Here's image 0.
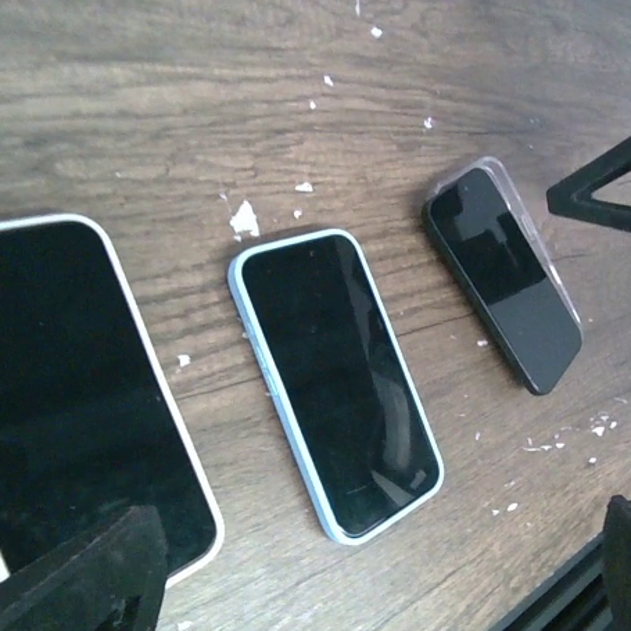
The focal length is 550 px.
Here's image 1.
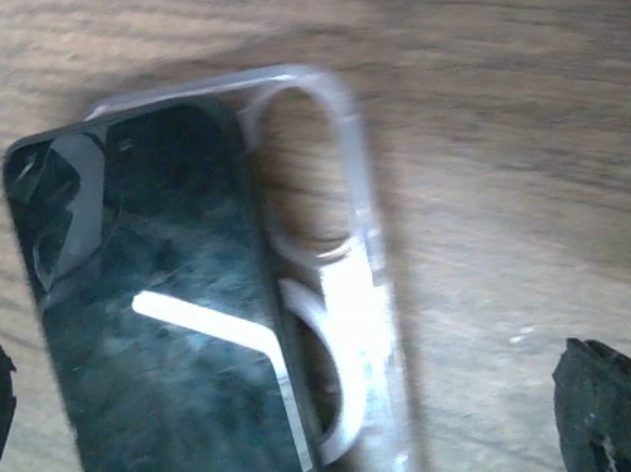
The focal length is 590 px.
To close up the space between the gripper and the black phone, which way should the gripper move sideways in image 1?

left

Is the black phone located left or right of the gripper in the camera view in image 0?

right

